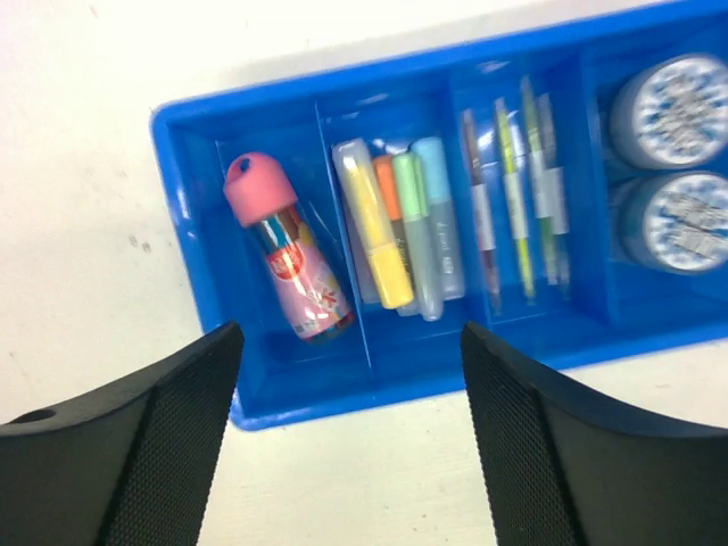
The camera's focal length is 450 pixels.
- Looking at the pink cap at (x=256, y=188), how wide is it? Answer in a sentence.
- The pink cap at (x=256, y=188) is approximately 1.7 in in width.
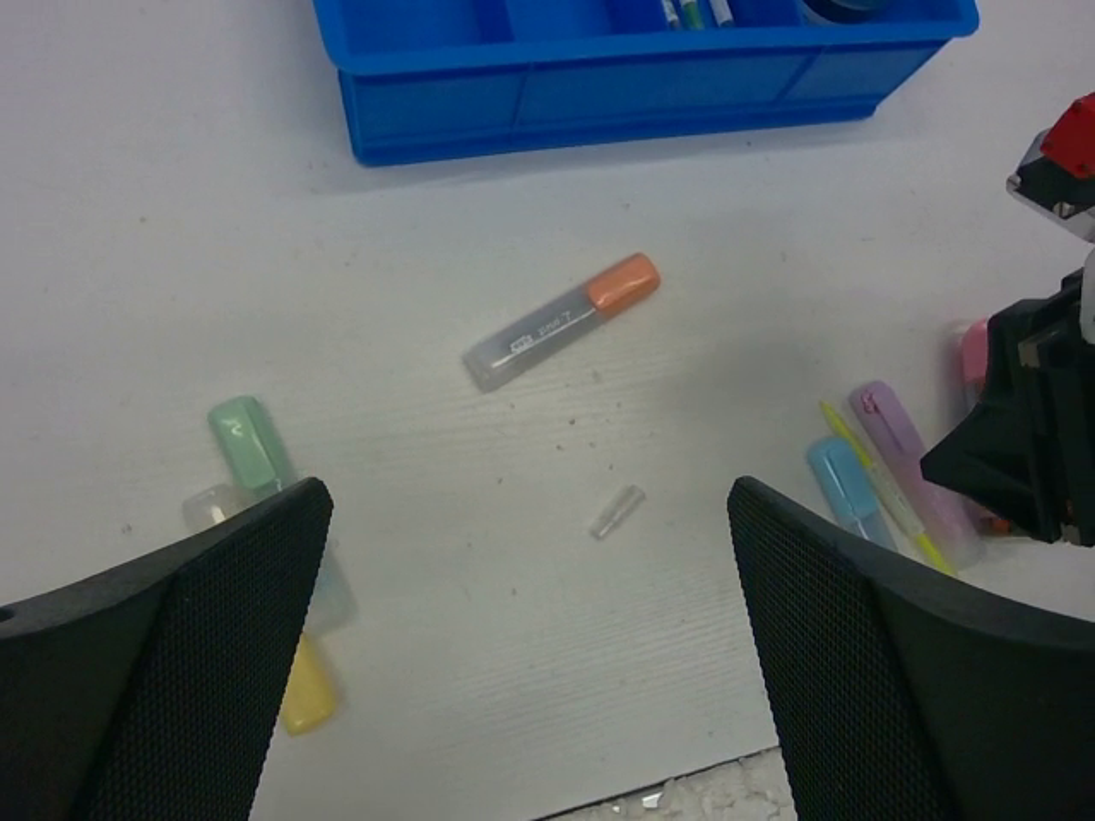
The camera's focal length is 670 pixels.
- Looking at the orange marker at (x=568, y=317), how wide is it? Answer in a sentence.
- The orange marker at (x=568, y=317) is approximately 0.9 in in width.
